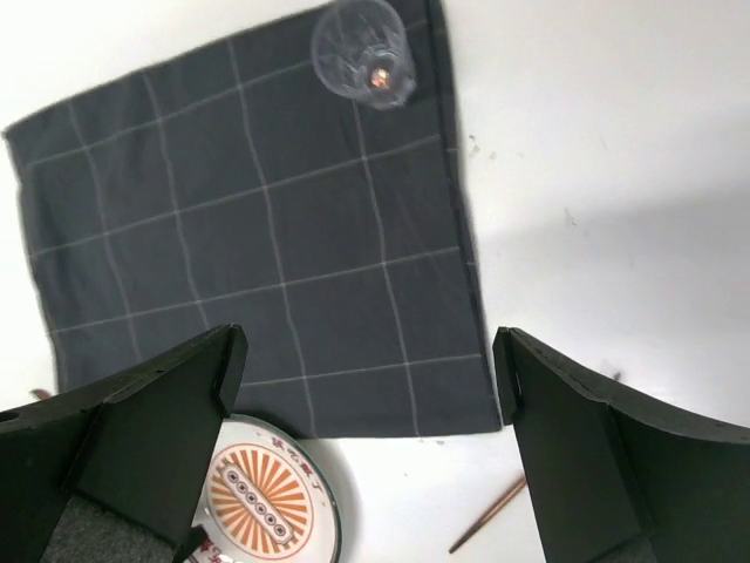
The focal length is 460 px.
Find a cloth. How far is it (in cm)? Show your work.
Pixel: (206, 190)
Endpoints: (220, 40), (272, 422)
Span in the image = sqrt((272 - 220)**2 + (422 - 40)**2) = 386 px
Actual span ~ 35.1 cm
Depth = focal length * actual span / span in the image = 460 * 35.1 / 386 = 41.8 cm
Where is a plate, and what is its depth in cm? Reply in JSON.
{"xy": [266, 507], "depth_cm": 45.9}
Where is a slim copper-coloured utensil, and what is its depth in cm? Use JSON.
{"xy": [488, 516], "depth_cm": 39.0}
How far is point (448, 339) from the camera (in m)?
0.377
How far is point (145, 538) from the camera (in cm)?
9.5
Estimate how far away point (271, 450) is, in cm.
44.7
